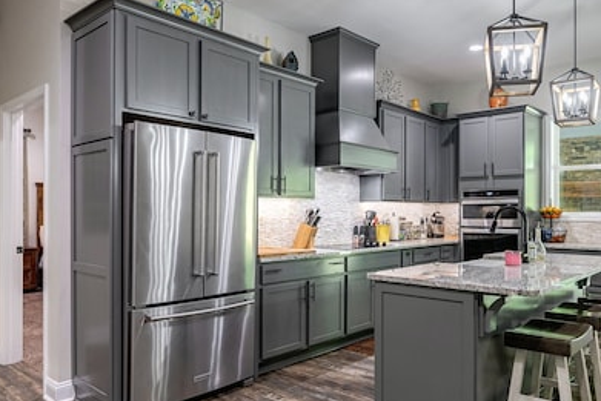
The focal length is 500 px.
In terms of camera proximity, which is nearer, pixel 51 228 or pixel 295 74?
pixel 51 228

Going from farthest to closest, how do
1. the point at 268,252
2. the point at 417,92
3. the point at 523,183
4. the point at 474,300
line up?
the point at 417,92
the point at 523,183
the point at 268,252
the point at 474,300

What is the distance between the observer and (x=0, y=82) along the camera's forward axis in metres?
4.41

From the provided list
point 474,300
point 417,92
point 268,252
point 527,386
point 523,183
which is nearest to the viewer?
point 474,300

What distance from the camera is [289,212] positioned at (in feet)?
16.5

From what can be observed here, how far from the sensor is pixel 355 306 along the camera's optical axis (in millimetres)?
4840

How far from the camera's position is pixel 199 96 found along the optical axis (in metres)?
3.54

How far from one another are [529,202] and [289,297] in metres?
3.31

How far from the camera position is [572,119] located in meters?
3.54

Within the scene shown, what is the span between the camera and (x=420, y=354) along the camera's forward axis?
269 cm

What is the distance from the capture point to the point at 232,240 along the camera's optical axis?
3.62 meters

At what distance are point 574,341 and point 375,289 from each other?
1.06 m

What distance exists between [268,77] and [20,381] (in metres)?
3.11

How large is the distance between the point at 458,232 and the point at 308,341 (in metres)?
3.03

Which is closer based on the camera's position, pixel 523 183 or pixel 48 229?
pixel 48 229

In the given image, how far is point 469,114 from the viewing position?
624cm

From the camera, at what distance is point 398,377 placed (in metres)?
2.78

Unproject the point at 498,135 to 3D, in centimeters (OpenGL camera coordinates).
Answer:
(242, 79, -595)

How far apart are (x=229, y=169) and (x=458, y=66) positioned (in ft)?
13.0

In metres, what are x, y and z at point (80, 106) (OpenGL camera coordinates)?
(-1.46, 0.63, -3.45)

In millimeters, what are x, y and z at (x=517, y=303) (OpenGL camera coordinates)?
(1290, -612, -2894)

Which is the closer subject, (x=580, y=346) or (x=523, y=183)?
(x=580, y=346)

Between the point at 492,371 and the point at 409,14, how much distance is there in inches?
131
